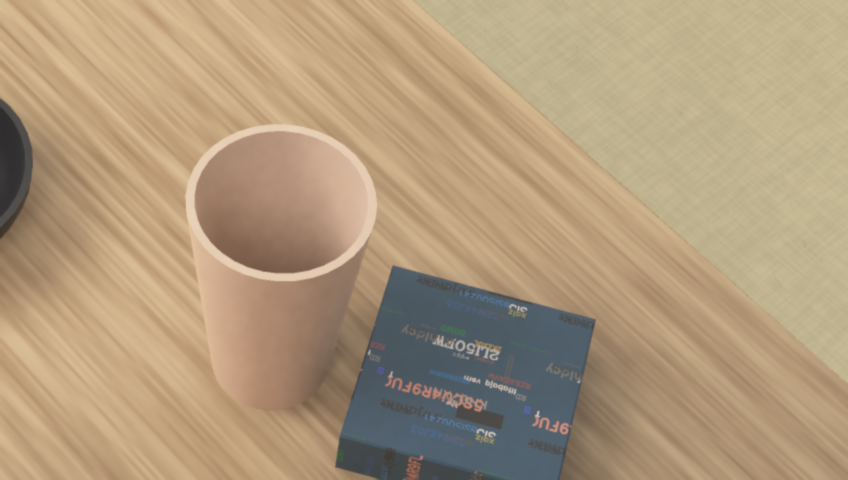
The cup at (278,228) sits 0.694 m from the camera.
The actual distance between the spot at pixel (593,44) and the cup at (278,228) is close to 1.257 m.
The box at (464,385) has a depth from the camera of 0.697 m.
